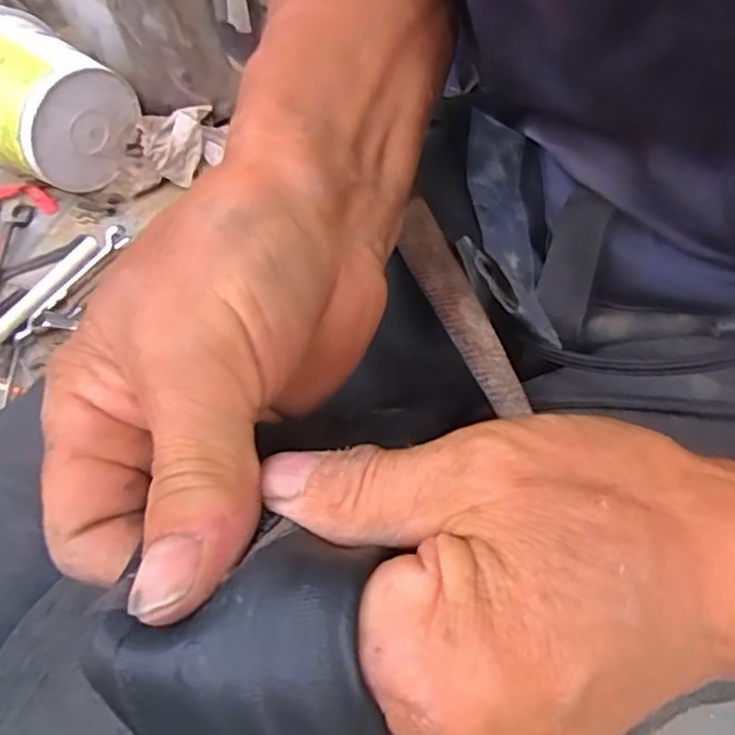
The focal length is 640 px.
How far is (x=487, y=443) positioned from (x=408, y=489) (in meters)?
0.02

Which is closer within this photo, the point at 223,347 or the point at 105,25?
the point at 223,347

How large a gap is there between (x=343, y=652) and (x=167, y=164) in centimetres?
91.6

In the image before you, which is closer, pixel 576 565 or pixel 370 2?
pixel 576 565

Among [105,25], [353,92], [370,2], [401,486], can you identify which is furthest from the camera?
[105,25]

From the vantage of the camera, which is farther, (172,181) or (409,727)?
(172,181)

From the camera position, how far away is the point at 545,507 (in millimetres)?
119

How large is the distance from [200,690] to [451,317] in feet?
0.51

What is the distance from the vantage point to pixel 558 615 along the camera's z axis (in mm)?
111

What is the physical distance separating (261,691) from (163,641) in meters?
0.02

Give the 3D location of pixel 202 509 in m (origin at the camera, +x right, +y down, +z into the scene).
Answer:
(-0.034, 0.030, 0.144)

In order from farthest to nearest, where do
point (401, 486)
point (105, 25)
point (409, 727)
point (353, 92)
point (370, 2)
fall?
1. point (105, 25)
2. point (370, 2)
3. point (353, 92)
4. point (401, 486)
5. point (409, 727)

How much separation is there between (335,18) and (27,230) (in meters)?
0.88

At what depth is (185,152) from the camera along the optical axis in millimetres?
926

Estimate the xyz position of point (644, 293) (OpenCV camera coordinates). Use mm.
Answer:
(117, -31, 254)

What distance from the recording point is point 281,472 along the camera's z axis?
0.16 metres

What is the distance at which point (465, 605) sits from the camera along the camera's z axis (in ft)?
0.37

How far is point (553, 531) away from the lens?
116 millimetres

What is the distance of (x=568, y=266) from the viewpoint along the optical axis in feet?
0.86

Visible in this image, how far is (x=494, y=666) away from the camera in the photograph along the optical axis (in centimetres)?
10.6

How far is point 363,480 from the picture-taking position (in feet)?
0.47

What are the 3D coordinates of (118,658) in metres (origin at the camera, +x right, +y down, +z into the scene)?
(-0.047, 0.056, 0.133)

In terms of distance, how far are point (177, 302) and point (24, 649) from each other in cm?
10.3
